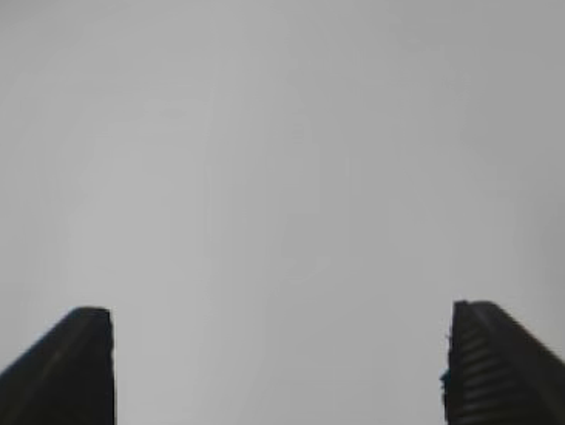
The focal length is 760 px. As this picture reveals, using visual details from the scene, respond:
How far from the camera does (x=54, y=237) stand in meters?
0.404

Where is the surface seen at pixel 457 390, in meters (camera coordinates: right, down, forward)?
(0.027, 0.027, 0.117)

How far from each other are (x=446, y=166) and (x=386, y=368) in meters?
0.139

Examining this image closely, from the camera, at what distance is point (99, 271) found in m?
0.394

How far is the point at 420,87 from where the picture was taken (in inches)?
19.30

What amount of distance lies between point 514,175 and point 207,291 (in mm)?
198

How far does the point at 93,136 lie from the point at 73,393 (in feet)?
1.186

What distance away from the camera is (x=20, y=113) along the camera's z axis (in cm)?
45.1

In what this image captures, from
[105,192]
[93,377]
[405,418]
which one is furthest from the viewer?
[105,192]

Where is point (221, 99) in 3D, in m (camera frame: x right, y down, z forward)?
(-0.038, -0.070, 0.470)

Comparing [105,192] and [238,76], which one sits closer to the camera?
[105,192]

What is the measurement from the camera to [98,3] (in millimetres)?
511

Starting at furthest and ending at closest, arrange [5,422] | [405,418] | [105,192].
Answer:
[105,192]
[405,418]
[5,422]

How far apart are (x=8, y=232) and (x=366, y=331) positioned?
0.639 ft

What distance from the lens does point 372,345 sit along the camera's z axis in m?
0.382

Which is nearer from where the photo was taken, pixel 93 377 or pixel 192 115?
pixel 93 377

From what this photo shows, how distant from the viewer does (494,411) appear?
100mm

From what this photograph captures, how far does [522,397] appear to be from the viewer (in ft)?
0.298

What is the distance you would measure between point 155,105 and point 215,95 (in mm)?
38

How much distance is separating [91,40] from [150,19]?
42 millimetres

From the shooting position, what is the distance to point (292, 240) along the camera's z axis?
16.31 inches

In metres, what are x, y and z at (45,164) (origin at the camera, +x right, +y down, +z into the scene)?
(-0.134, -0.027, 0.431)

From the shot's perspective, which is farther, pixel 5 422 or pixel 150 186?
pixel 150 186
